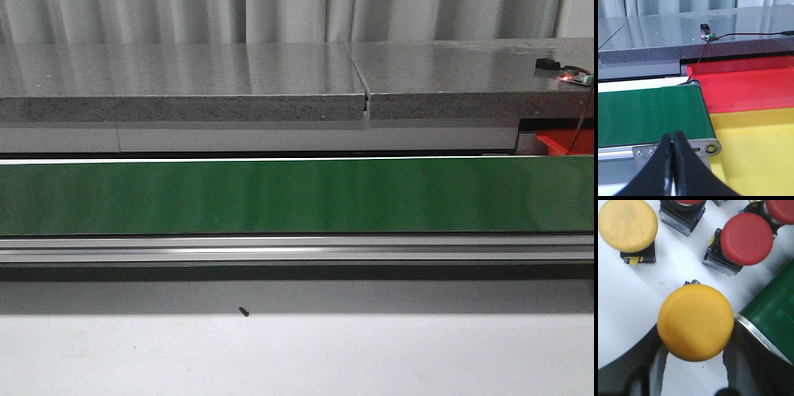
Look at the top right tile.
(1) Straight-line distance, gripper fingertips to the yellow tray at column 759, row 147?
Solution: ~25.9 centimeters
